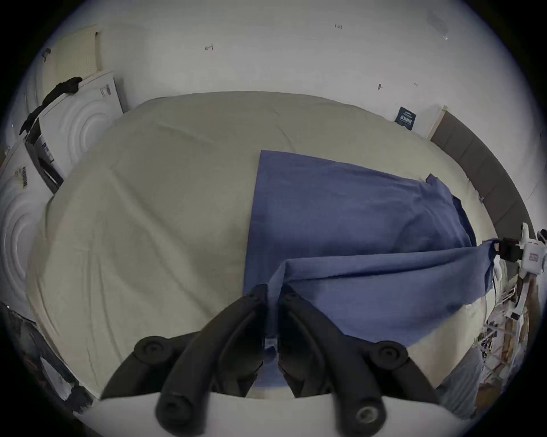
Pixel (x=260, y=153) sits 0.28 m from the camera.
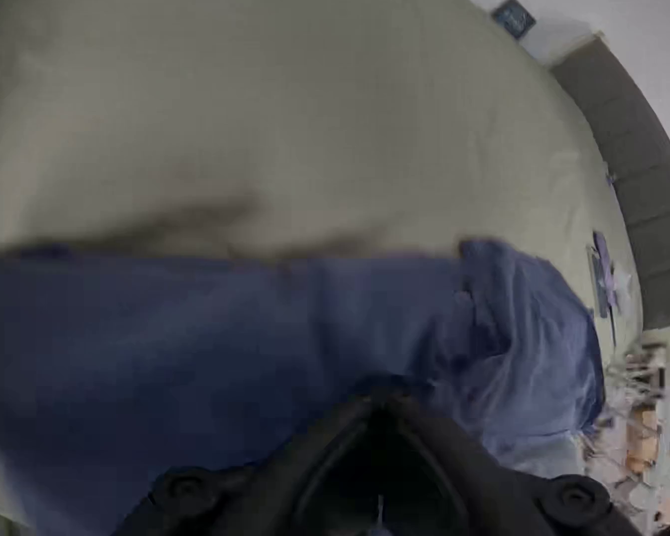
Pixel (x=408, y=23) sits 0.26 m from the camera.
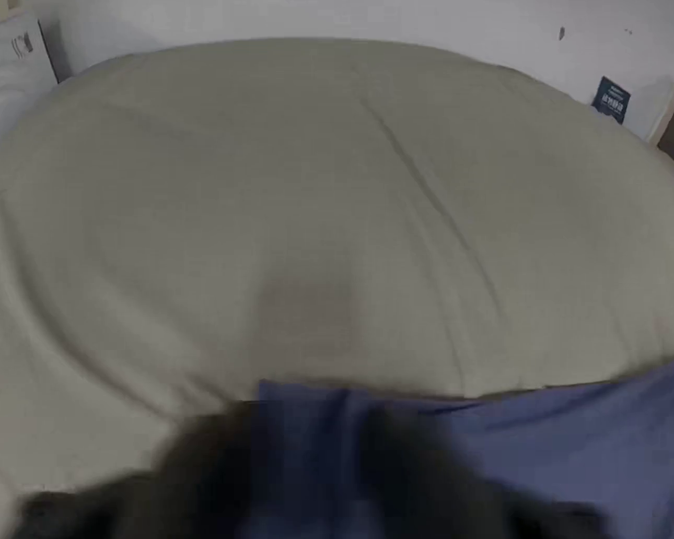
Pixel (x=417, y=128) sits 0.26 m from the camera.
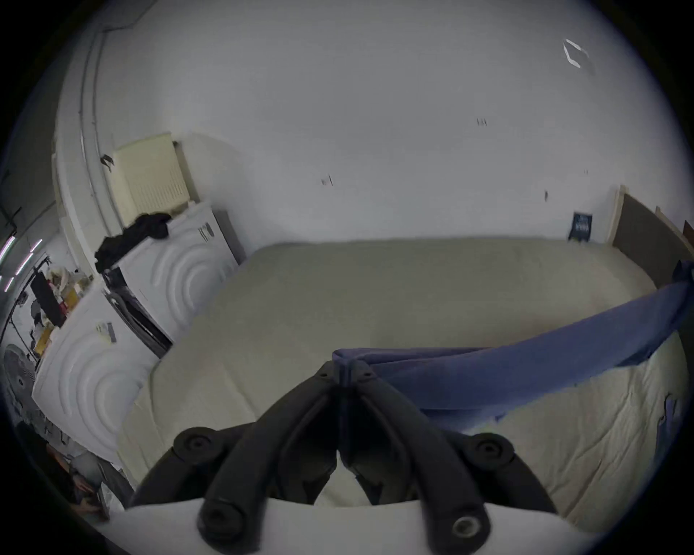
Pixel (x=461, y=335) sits 0.39 m from the camera.
